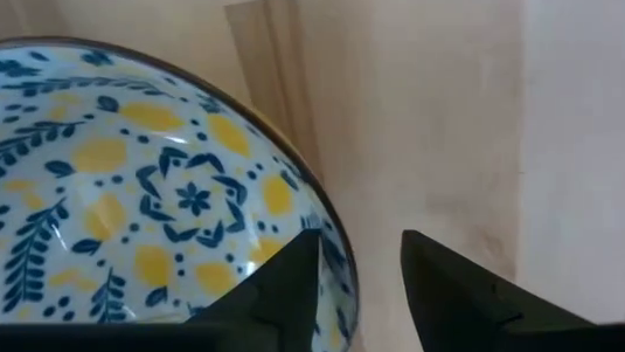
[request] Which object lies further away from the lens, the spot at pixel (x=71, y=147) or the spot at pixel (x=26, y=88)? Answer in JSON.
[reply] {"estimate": "spot at pixel (x=71, y=147)"}
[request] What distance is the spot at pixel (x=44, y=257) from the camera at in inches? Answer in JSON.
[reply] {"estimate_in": 5.0}
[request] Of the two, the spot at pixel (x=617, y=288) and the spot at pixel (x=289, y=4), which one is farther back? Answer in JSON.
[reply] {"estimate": "spot at pixel (x=617, y=288)"}
